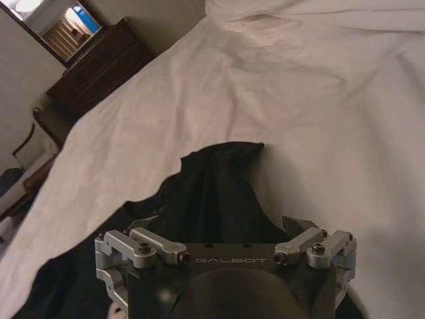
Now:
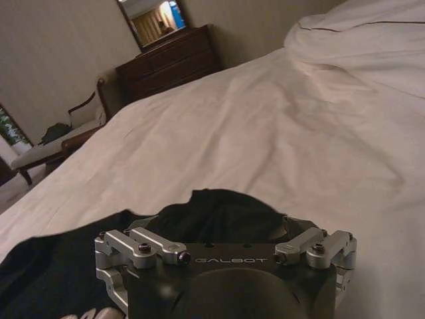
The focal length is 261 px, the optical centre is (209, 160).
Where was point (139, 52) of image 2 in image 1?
[64, 69]
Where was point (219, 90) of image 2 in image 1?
[163, 73]
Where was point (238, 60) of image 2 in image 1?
[166, 44]
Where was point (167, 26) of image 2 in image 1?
[81, 33]
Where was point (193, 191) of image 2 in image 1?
[181, 159]
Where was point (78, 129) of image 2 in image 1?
[33, 167]
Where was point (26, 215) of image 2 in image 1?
[27, 253]
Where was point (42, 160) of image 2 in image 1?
[4, 214]
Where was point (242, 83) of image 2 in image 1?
[183, 58]
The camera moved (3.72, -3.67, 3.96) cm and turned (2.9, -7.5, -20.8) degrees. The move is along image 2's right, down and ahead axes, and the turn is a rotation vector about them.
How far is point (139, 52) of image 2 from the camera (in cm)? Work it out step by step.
Match in image 1: (64, 69)
Lens distortion: small
With the camera's turn undone = (64, 69) rotated by (-2.9, 7.5, 20.8) degrees = (143, 51)
Shift in x = 143 - 139 = 4 px, too small to triangulate
Depth by eye ≈ 317.2 cm
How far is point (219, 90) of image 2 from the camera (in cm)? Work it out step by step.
Match in image 1: (163, 73)
Lens distortion: small
With the camera's turn undone = (163, 73) rotated by (-2.9, 7.5, 20.8) degrees = (228, 83)
Shift in x = 228 - 219 = 9 px, too small to triangulate
Depth by eye ≈ 101.8 cm
